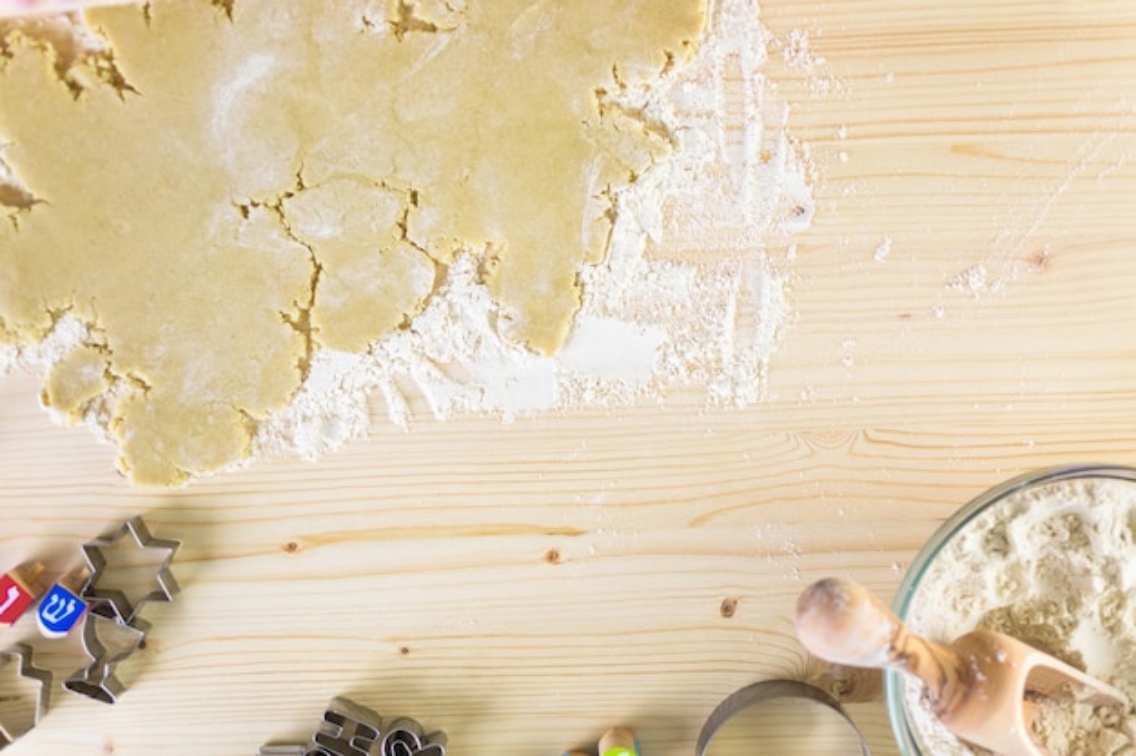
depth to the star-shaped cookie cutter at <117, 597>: 86.0 centimeters
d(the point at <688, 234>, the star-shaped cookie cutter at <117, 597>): 37.8 centimeters
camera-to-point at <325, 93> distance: 84.7 centimeters
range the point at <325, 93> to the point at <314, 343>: 13.8 centimeters
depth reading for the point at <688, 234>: 86.2 centimeters
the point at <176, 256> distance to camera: 85.3 centimeters
